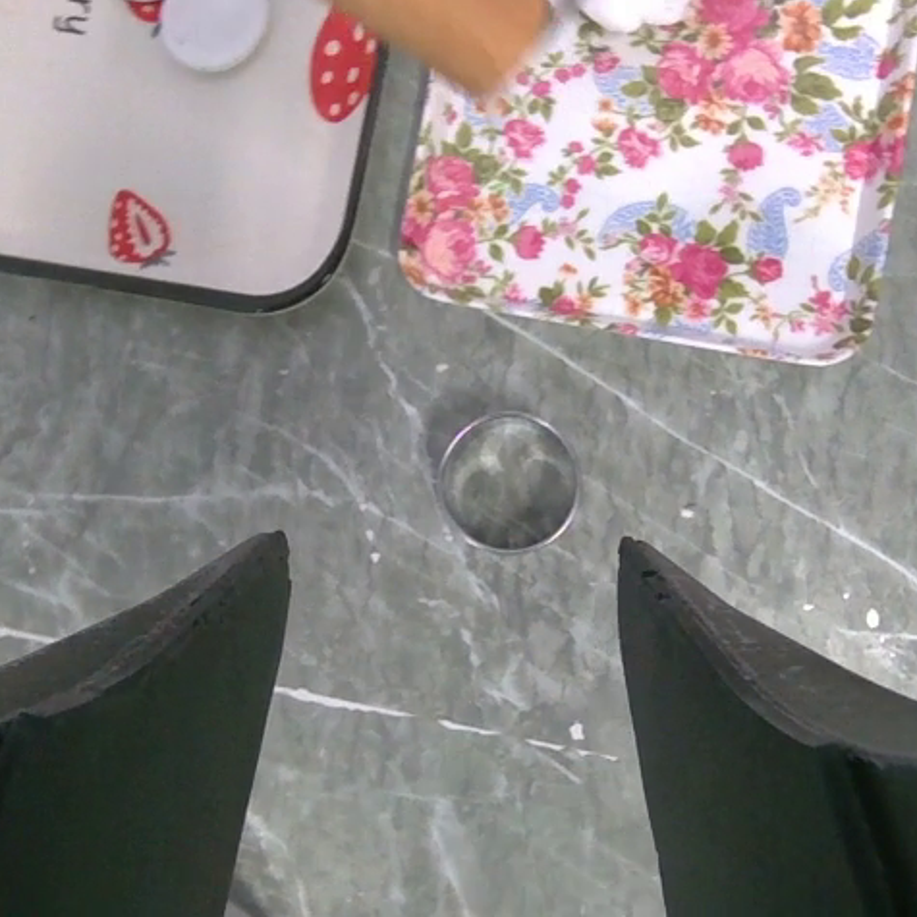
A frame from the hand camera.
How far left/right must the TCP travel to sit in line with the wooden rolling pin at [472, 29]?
0.2 cm to the right

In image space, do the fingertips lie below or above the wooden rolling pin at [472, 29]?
Below

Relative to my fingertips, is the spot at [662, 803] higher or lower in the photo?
Lower

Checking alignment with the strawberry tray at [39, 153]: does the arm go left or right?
Left

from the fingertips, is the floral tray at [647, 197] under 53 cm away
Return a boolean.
True

